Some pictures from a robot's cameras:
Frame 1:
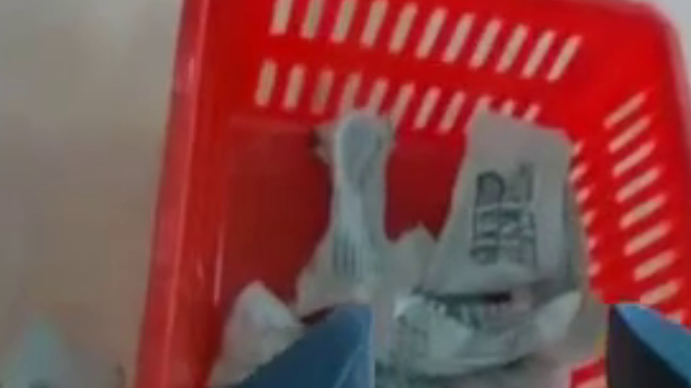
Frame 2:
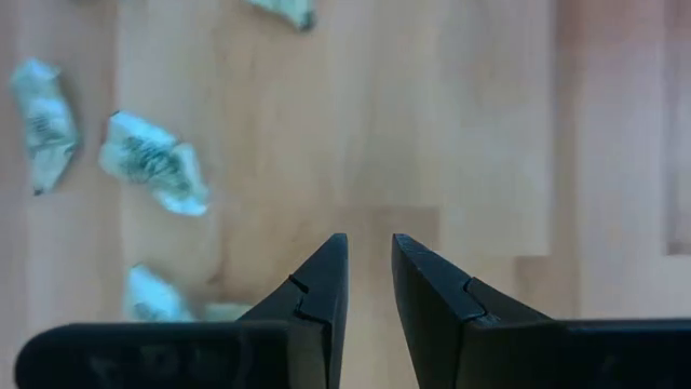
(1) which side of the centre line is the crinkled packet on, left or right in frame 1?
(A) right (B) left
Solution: A
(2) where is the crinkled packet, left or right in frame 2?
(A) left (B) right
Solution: A
